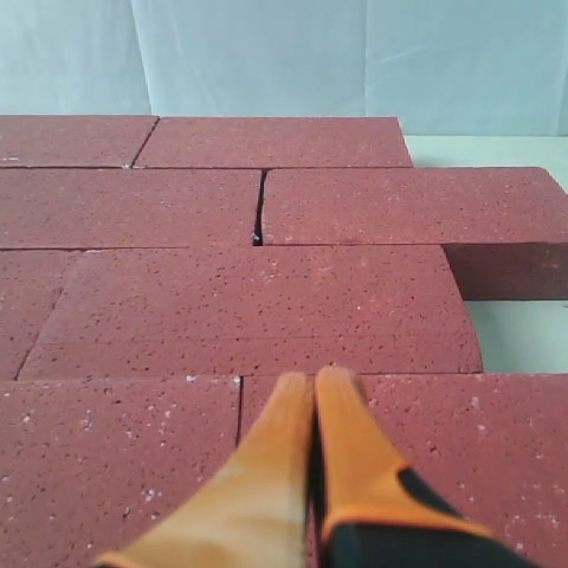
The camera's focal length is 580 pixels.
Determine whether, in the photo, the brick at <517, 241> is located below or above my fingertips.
Above.
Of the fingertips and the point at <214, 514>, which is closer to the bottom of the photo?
The point at <214, 514>.
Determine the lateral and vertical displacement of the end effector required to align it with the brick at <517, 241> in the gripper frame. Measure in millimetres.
137 millimetres right; 55 millimetres down.
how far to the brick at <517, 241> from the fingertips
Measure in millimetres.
Approx. 308 millimetres.
